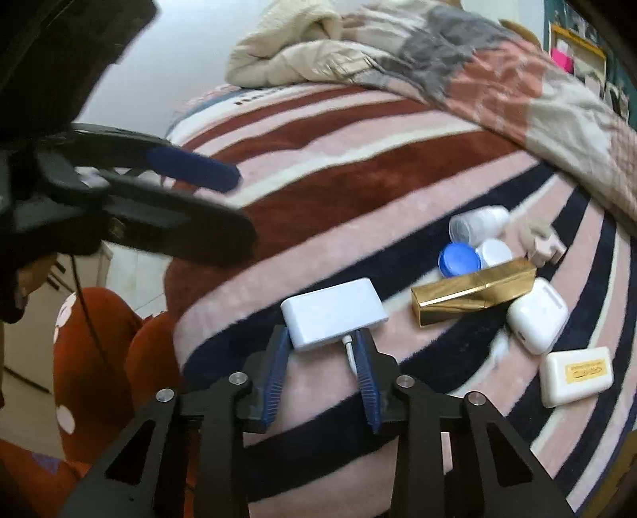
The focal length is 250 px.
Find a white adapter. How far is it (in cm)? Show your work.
Position in the image: (333, 314)
Opposite edges: (288, 327), (380, 300)
Span in pixels = √((380 − 288)² + (327 − 300)²) = 96 px
Physical span ≈ 5.1 cm
Depth = focal length × physical span ÷ span in pixels = 250 × 5.1 ÷ 96 = 13.3 cm
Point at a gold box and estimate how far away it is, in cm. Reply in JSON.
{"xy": [473, 290], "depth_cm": 11.9}
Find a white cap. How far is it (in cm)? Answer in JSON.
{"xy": [494, 250], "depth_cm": 13.9}
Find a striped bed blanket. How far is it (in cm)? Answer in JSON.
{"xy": [339, 159], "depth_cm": 23.1}
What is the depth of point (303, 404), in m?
0.11
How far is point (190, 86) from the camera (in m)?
1.29
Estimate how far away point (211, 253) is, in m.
0.06
